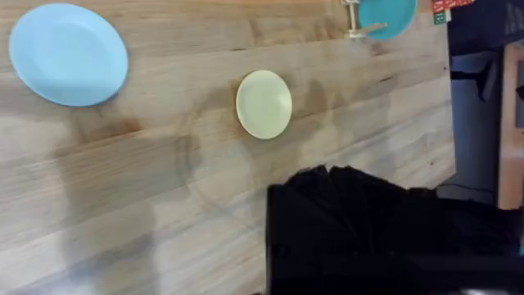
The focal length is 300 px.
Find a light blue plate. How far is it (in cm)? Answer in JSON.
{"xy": [69, 54], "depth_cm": 34.3}
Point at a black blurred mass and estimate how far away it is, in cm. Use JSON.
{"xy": [385, 229], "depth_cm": 13.7}
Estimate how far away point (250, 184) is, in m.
0.500
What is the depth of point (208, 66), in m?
0.447
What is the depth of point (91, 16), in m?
0.351
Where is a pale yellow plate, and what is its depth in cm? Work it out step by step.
Location: (264, 104)
Opposite edges: (263, 70), (263, 138)
Size in pixels = 138 − 70 = 68 px
Real size ≈ 11.5 cm
Depth = focal length × real size / size in pixels = 300 × 11.5 / 68 = 50.7 cm
